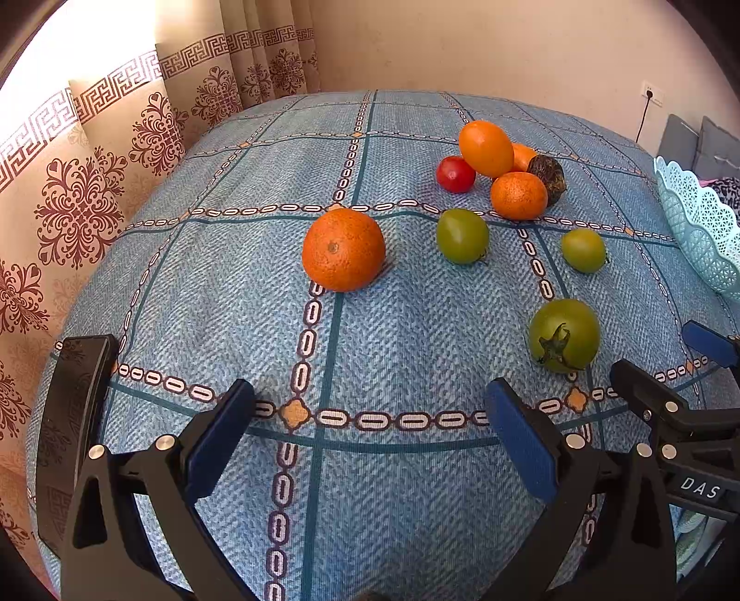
Operator: With x increasing rightward in the image, would sorting the list [the lone orange seen at (343, 250), the mandarin seen at (519, 195)] by ascending x leave it unchanged?
Robot: yes
Operator: Suppose the lone orange seen at (343, 250) and the red tomato seen at (456, 174) were shifted, keeping their distances from the camera, so it looked straight through both. Which would be in front, the lone orange seen at (343, 250) or the red tomato seen at (456, 174)?
Robot: the lone orange
Operator: Reading the image from its left edge, does the lone orange seen at (343, 250) come later than the smooth orange fruit seen at (486, 148)?
Robot: no
Operator: Considering only the lone orange seen at (343, 250) and the red tomato seen at (456, 174), is the lone orange seen at (343, 250) in the foreground or the background?
Robot: the foreground
Operator: If I pad the canvas so the mandarin seen at (519, 195) ends up centred, which side needs the extra padding, right or left?
Robot: right
